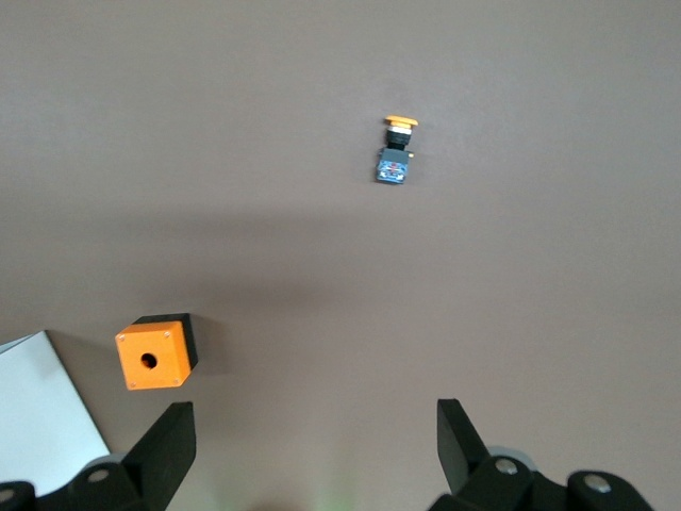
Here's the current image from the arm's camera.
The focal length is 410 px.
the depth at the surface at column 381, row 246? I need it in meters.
0.54
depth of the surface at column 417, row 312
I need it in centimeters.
56
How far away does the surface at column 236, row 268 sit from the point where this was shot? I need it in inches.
22
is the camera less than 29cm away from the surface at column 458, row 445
yes
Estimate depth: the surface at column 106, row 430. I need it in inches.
24
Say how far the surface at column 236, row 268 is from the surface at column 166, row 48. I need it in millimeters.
283
